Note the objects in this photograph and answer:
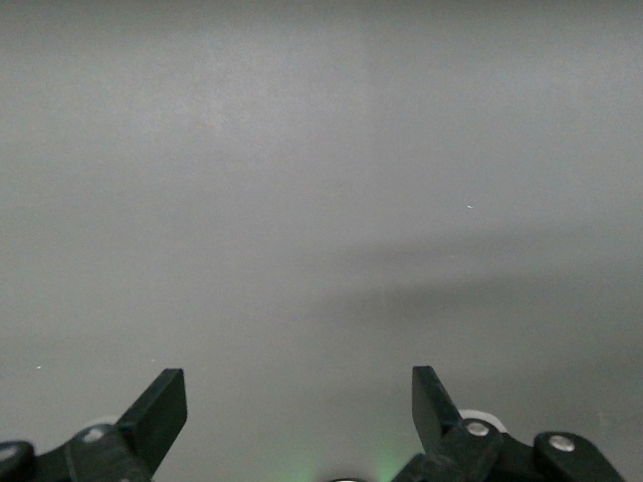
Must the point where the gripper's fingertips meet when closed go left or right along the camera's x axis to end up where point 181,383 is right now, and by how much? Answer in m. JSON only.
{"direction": "left", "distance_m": 0.045}

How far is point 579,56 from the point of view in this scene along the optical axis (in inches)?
20.93

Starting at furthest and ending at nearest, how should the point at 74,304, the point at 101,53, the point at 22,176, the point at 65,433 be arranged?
the point at 65,433 > the point at 74,304 > the point at 22,176 > the point at 101,53

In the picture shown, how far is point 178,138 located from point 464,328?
52.1 cm

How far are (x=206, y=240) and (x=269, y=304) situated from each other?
138 millimetres

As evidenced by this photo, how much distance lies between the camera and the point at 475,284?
602mm

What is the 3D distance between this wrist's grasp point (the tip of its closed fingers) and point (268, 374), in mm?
498

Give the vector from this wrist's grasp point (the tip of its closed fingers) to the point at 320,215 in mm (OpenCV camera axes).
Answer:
(5, -107, 413)

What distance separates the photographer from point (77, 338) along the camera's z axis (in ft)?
2.025

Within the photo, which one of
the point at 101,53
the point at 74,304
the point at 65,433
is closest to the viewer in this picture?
the point at 101,53

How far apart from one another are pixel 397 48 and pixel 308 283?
1.172 ft

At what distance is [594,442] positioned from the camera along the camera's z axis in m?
0.667

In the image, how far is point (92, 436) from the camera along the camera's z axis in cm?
10.4

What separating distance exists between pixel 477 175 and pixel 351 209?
7.52 inches

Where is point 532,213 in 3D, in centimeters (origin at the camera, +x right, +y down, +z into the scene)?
(31.2, -4.8, 57.9)

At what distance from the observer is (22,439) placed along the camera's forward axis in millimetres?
656

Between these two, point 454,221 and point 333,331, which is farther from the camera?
point 333,331

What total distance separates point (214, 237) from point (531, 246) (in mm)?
481

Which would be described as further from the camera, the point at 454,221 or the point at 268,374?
the point at 268,374

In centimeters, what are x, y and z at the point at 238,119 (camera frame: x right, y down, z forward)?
(-12.1, -17.7, 54.7)

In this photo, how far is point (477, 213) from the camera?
57.8 cm

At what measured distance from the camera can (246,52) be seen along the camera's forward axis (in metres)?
0.527

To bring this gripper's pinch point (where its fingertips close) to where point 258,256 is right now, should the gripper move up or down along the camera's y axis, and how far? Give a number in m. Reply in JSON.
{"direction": "up", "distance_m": 0.045}

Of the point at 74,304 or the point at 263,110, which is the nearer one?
the point at 263,110

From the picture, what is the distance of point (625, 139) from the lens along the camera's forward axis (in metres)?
0.557

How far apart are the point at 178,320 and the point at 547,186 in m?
0.597

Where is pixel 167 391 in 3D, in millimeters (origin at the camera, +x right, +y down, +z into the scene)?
(-54, 50, 134)
